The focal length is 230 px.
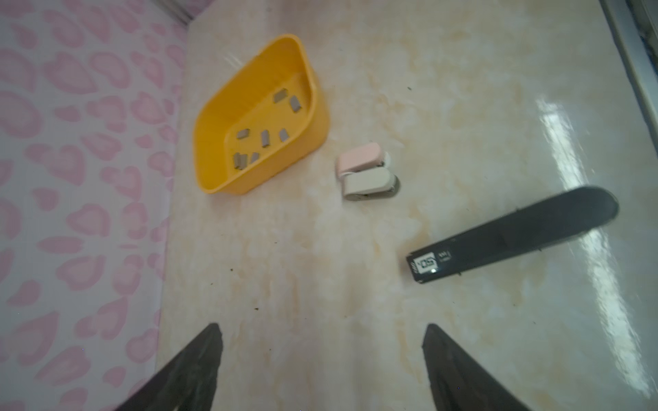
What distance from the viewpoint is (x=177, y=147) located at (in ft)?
1.856

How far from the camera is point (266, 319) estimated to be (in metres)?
0.345

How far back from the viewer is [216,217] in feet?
1.458

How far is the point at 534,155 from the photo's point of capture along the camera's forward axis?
22.0 centimetres

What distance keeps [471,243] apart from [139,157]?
0.648m

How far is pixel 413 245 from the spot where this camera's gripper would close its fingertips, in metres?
0.197

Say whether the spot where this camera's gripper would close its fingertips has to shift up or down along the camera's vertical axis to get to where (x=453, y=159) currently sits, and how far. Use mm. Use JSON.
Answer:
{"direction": "up", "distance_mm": 98}

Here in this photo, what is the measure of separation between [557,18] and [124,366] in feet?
2.648

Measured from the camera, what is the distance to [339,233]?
0.308 m

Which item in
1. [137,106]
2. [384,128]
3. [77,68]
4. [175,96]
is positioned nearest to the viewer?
[384,128]

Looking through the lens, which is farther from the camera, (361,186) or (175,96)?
(175,96)

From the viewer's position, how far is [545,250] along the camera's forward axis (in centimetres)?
20.5

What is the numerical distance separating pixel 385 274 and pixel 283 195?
0.623 feet

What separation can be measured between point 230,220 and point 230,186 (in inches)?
3.45

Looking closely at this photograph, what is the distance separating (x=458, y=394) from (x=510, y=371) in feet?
0.657

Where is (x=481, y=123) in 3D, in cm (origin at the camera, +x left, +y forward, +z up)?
(-17.3, 24.6, 8.1)

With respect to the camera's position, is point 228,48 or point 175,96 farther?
point 175,96

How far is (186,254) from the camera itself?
47.2 centimetres

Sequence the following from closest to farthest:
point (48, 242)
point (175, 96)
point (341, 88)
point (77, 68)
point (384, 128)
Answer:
point (384, 128)
point (341, 88)
point (48, 242)
point (77, 68)
point (175, 96)

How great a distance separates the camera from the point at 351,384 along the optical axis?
0.883ft

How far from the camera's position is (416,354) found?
0.792 ft

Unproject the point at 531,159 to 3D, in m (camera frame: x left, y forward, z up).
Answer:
(-0.203, 0.220, 0.041)

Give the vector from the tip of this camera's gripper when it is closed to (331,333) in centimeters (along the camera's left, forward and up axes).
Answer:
(-1.5, 19.7, -10.0)

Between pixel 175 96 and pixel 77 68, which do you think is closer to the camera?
pixel 77 68

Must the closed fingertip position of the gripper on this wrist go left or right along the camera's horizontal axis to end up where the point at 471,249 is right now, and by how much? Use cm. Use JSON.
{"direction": "right", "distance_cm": 13.0}

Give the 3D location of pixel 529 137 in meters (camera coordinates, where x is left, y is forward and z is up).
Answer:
(-0.204, 0.224, 0.062)

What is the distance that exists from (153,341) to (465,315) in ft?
1.952
